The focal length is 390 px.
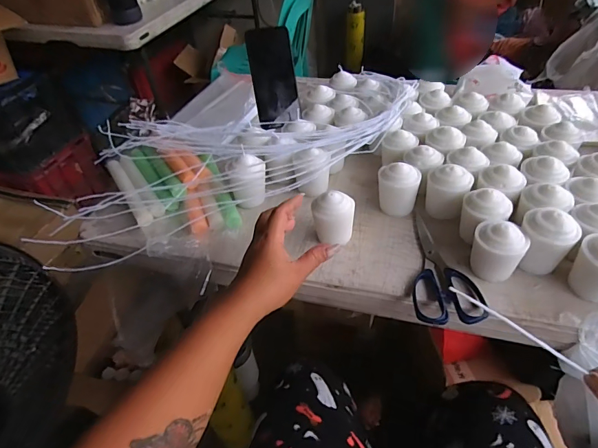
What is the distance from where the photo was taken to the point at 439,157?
0.57 m

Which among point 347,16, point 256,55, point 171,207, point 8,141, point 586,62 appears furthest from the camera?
point 347,16

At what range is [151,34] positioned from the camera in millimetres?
1360

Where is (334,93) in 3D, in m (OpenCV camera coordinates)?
(0.068, -0.249, 0.740)

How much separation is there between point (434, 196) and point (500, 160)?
12.6 cm

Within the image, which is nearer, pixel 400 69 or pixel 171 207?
pixel 171 207

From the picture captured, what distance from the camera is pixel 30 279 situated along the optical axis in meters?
0.54

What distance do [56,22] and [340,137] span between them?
126.3cm

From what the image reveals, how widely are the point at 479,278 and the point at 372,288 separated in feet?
0.42

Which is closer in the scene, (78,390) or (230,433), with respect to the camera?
(78,390)

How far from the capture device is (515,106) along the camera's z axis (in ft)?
2.17

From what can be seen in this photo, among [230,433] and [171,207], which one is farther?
[230,433]

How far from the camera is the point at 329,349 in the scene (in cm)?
106.8

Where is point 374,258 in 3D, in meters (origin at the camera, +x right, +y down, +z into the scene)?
(0.099, 0.046, 0.513)

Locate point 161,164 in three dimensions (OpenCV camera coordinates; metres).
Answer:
(-0.237, -0.103, 0.671)

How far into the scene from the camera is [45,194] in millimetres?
1581

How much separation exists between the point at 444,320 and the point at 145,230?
424 mm

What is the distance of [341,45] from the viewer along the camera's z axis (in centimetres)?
227.4

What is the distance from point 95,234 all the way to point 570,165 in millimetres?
702

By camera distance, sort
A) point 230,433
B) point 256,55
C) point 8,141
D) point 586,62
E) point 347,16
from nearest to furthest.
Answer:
point 256,55, point 230,433, point 586,62, point 8,141, point 347,16

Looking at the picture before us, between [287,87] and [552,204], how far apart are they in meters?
0.45

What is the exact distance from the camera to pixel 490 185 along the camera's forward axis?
1.687ft

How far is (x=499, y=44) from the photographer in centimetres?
136.8
